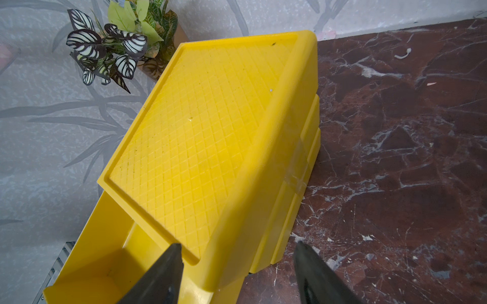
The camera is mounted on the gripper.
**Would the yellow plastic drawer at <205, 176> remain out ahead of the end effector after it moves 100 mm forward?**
no

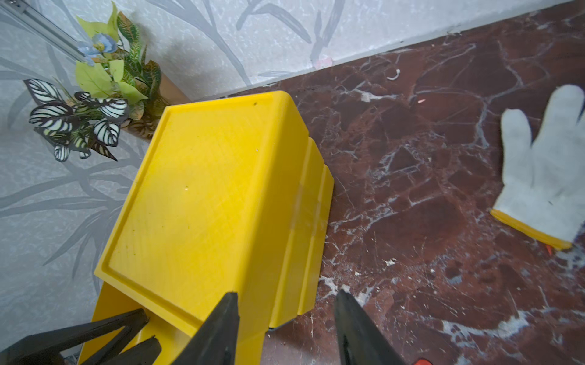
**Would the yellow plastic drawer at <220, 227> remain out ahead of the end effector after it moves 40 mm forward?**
yes

